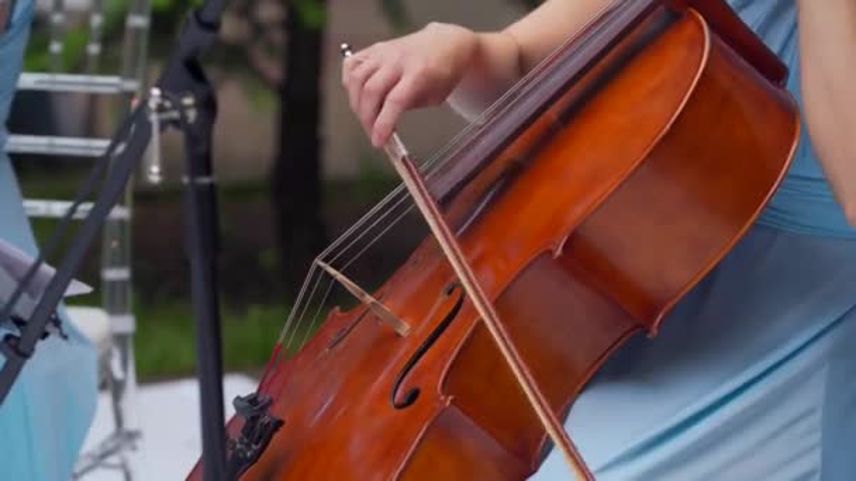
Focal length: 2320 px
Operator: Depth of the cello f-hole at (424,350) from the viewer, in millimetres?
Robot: Approximately 2214 millimetres
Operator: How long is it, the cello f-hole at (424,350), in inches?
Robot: Approximately 5.1 inches
